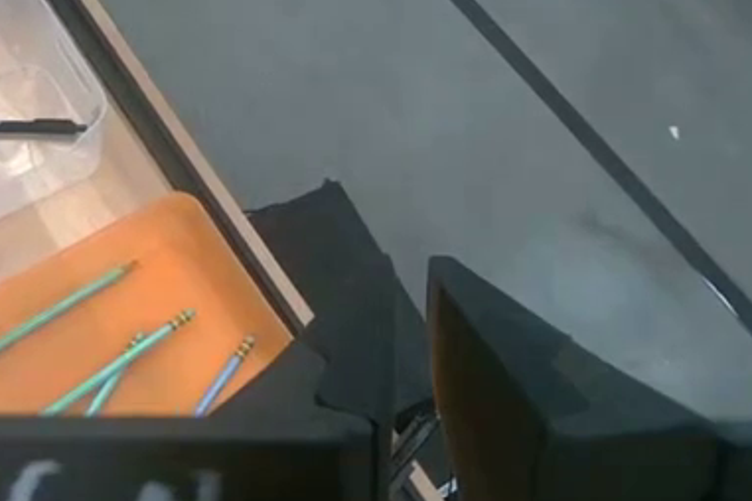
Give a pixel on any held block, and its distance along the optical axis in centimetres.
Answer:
I can't tell, because I don't see any held block.
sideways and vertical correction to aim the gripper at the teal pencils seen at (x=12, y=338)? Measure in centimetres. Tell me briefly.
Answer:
Go 23.6 centimetres left and 20.0 centimetres down.
